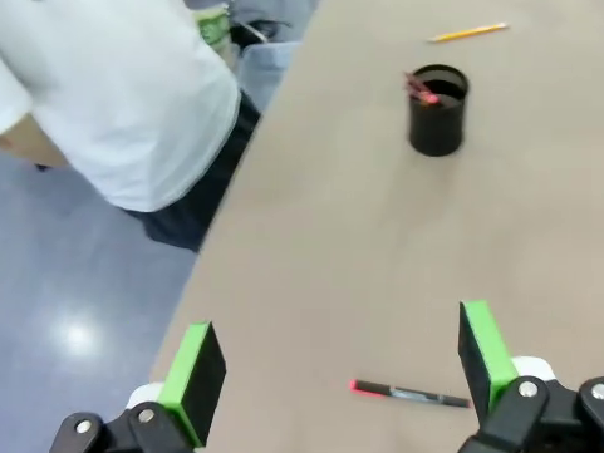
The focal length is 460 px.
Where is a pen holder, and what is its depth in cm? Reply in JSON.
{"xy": [435, 124], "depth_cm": 56.9}
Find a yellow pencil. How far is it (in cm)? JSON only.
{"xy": [501, 25], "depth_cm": 74.7}
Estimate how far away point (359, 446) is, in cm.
44.0
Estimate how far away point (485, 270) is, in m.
0.52
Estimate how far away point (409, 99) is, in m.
0.57
